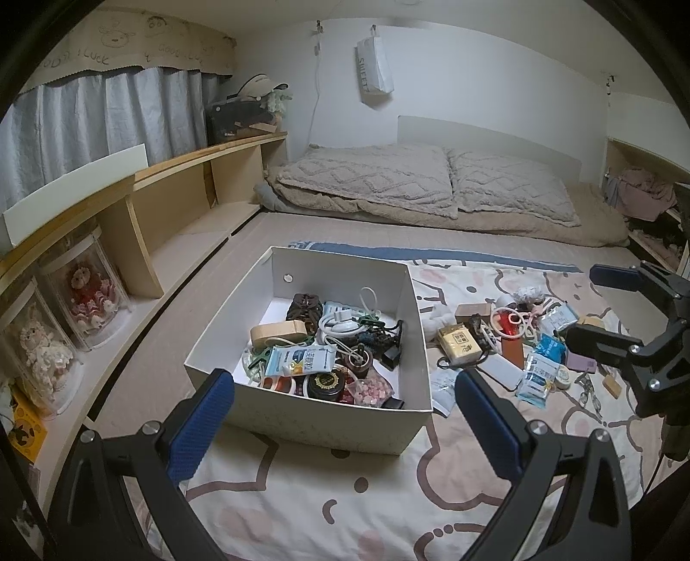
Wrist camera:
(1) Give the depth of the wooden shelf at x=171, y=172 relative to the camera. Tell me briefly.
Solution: 47.7 cm, roughly.
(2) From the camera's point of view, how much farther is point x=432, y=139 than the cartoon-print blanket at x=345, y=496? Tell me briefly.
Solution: Roughly 84.7 cm farther from the camera.
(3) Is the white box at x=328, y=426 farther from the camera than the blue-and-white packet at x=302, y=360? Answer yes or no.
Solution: no
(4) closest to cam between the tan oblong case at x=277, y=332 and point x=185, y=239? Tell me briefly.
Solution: Closer: the tan oblong case at x=277, y=332
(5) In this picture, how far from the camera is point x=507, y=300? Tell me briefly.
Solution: 48.9 cm, roughly.
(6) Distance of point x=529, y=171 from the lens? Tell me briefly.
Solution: Maybe 90.9 cm.
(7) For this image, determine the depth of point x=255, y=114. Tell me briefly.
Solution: 92.1 cm from the camera.
